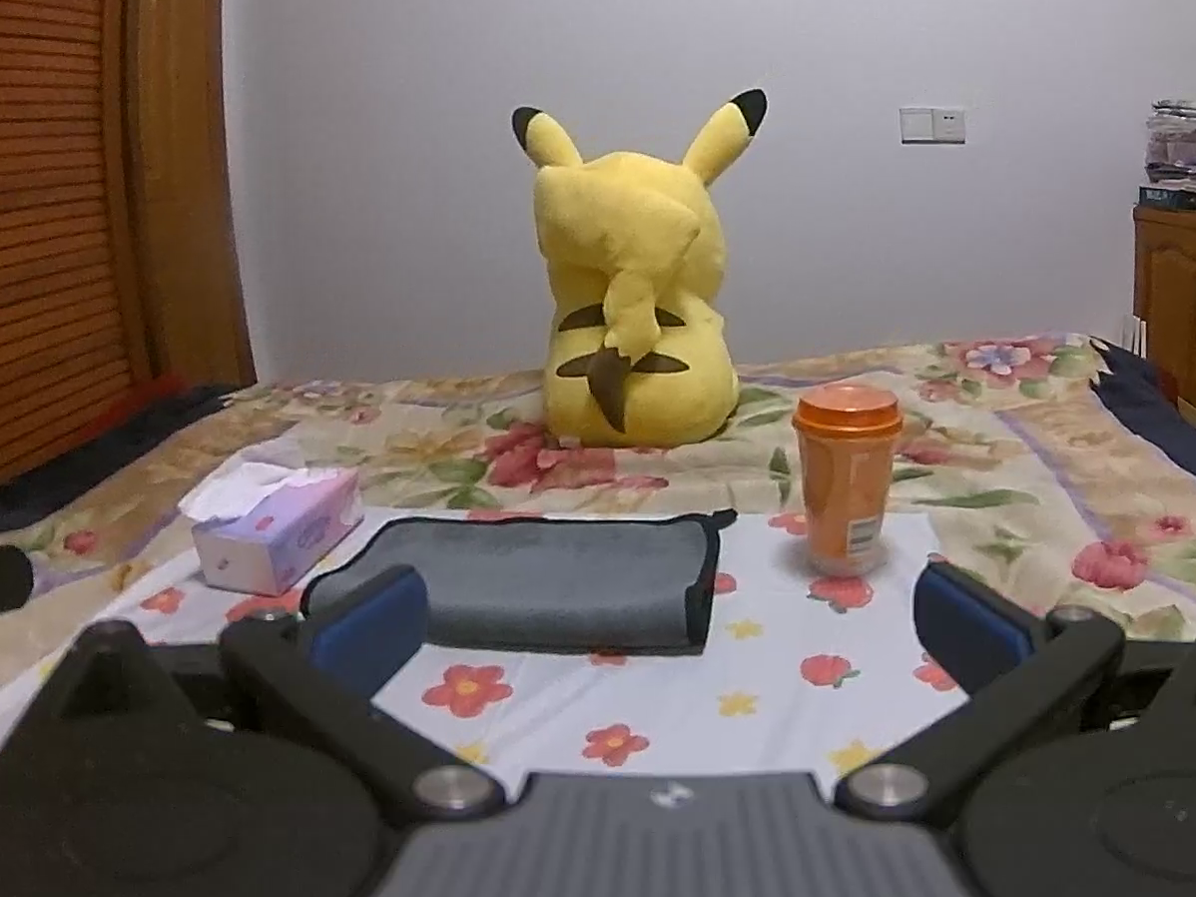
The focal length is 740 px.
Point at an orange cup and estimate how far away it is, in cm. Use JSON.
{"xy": [846, 424], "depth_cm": 50.9}
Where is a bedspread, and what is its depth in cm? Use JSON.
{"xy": [1033, 487], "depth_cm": 69.4}
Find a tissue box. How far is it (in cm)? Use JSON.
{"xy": [263, 550], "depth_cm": 51.8}
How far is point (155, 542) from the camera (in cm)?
63.6
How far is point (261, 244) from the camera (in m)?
1.929
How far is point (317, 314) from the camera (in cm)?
198.0
